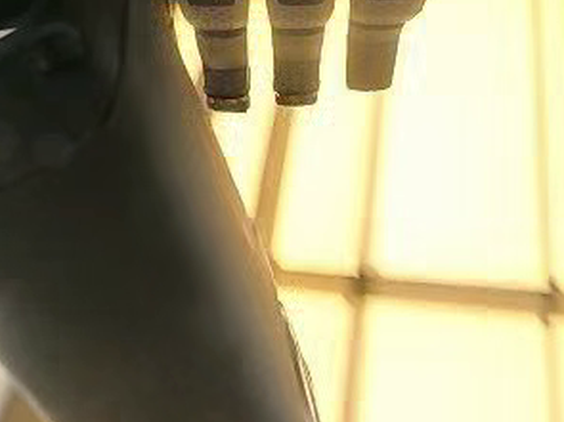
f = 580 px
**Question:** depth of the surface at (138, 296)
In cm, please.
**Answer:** About 6.6cm from the camera.

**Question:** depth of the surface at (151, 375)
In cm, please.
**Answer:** About 7.3cm from the camera.

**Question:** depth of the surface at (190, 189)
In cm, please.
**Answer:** About 6.8cm from the camera.

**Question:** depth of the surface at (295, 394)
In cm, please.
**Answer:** About 9.3cm from the camera.

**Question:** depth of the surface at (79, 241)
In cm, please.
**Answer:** About 6.1cm from the camera.

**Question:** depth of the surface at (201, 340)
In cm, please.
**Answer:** About 7.3cm from the camera.

